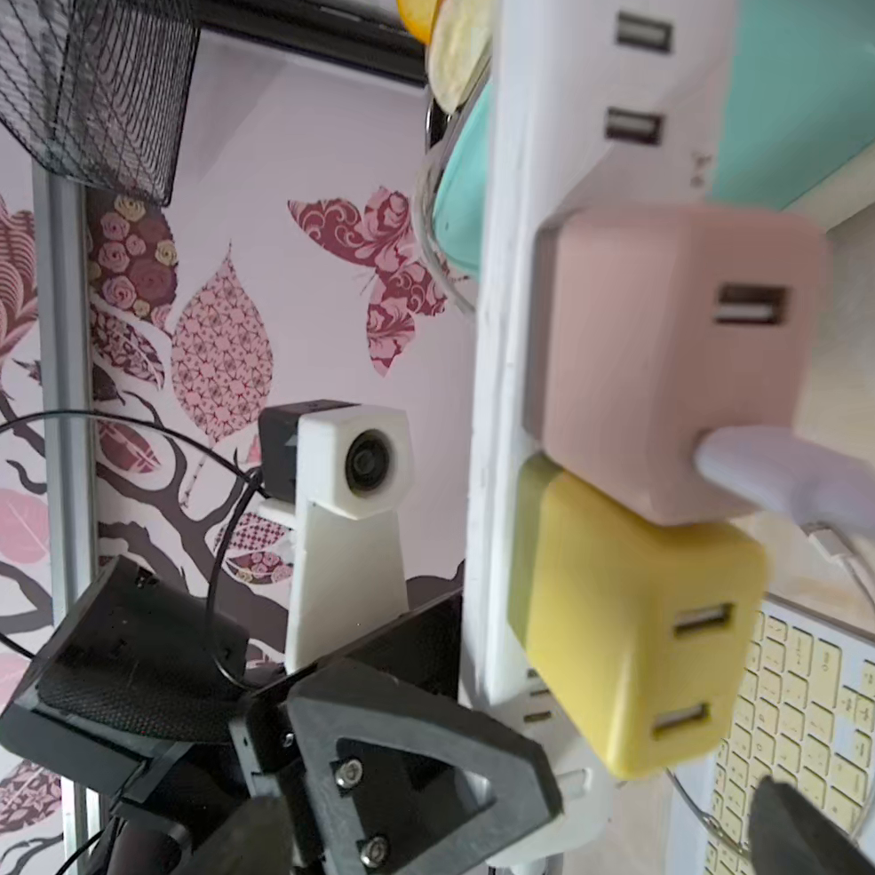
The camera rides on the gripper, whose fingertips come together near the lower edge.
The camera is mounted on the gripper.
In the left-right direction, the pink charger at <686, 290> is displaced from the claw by 0.02 m to the right.
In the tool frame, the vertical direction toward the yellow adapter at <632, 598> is up.
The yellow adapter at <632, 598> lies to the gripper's right.
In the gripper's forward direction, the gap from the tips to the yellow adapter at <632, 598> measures 0.01 m.
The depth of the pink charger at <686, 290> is 0.08 m.
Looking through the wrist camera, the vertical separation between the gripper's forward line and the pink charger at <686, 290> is 0.07 m up.
